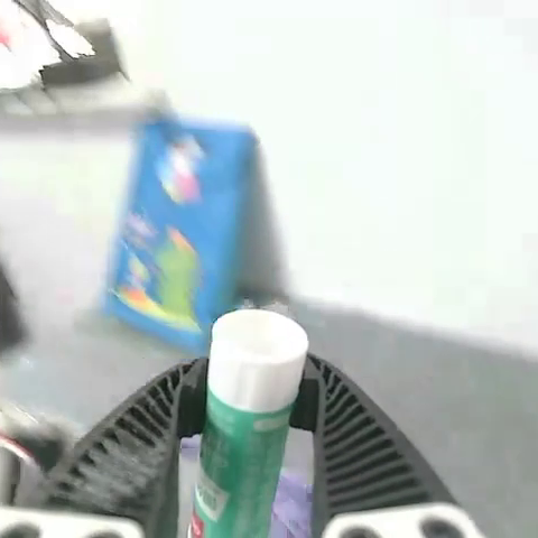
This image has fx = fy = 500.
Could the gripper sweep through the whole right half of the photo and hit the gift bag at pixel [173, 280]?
no
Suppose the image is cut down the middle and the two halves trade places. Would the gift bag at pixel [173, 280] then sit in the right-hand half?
yes
